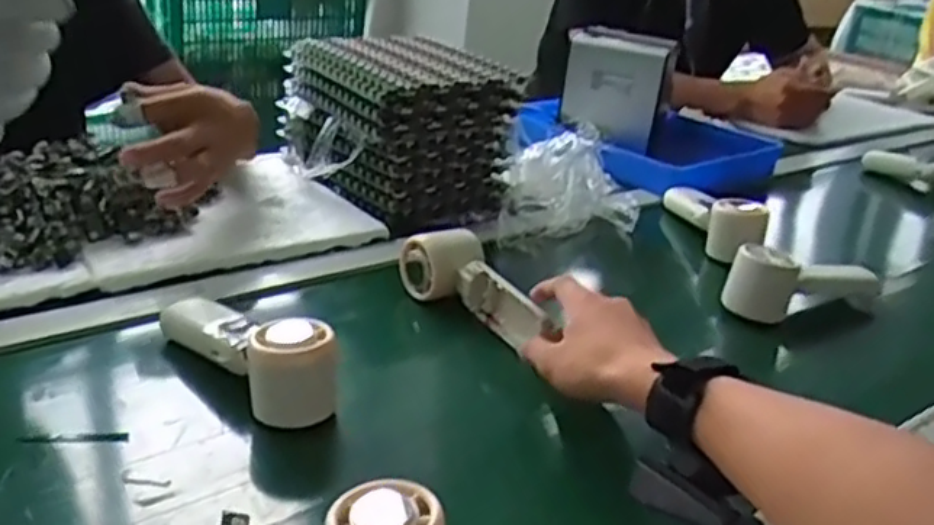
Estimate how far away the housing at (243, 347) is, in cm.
59.7
